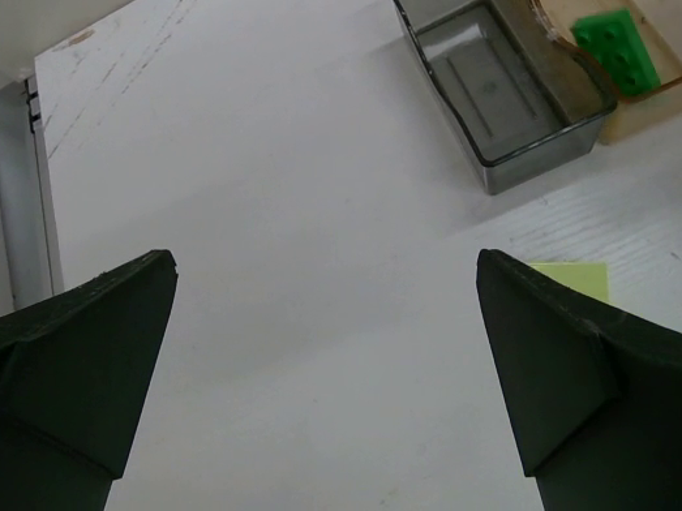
(1) Along the horizontal axis, is the grey container @ 530,103 right of the end effector? Write 1 for yes and 0 for no.
Solution: 1
(2) If the bright dark green plastic brick @ 608,35 had to go to where the grey container @ 530,103 is, what would the move be in the camera's left/right, up/down and forward/back directions? (in metres)
Solution: 0.047 m left, 0.042 m down, 0.017 m forward
